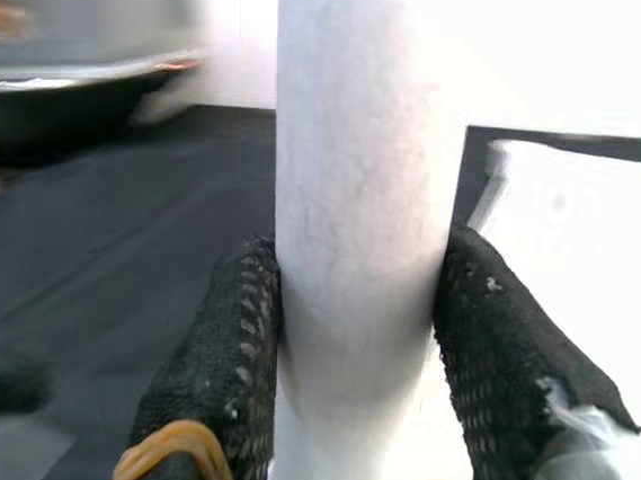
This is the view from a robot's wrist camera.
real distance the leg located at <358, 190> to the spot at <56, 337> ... 10.9 inches
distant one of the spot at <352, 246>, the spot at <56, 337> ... the spot at <56, 337>
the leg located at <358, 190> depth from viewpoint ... 2.7 inches
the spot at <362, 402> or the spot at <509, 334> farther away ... the spot at <362, 402>
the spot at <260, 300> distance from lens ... 2.9 inches
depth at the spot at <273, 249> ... 3.4 inches
